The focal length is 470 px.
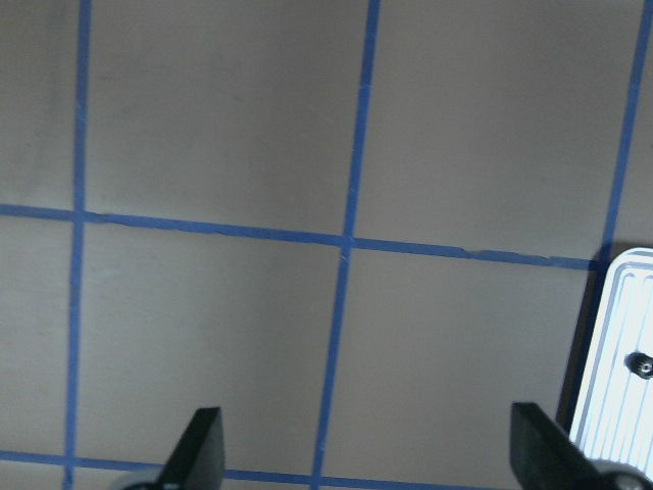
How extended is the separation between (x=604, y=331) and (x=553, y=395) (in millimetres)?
77

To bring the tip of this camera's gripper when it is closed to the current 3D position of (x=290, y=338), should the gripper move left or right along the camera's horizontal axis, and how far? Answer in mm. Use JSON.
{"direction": "left", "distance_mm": 47}

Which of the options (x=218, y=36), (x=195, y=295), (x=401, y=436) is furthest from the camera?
(x=401, y=436)

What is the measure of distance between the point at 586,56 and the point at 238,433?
1.510 feet

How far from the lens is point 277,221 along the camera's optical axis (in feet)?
1.376

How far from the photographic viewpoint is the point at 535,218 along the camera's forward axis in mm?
426

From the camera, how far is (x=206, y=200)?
1.361ft

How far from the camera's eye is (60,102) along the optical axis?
1.306 ft

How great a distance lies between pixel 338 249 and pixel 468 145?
14.6 cm

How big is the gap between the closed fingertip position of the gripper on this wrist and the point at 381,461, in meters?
0.340

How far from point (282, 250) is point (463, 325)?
0.181 metres

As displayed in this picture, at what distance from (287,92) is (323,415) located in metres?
0.298

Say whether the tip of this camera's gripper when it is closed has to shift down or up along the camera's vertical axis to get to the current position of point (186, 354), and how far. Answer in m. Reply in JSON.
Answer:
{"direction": "down", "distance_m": 0.044}

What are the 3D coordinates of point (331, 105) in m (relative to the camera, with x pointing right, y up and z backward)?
(0.002, 0.119, -0.404)

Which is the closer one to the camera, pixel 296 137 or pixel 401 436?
pixel 296 137

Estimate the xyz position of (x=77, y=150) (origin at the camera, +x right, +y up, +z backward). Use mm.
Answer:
(-215, 81, -405)

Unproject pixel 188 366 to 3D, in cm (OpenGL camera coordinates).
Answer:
(-13.0, -11.3, -44.0)

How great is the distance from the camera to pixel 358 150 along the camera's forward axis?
0.411m

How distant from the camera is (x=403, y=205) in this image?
0.420 m

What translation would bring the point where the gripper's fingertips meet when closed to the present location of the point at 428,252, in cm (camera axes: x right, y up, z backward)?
(7.8, 5.1, -26.8)

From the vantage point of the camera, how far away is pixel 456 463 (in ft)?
1.522

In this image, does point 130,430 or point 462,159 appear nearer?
point 462,159

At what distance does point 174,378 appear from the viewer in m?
0.442

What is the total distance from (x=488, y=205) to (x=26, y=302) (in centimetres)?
42.4

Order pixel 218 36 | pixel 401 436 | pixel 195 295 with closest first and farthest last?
pixel 218 36
pixel 195 295
pixel 401 436

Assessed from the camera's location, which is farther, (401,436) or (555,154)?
(401,436)

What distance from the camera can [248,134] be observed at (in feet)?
1.332
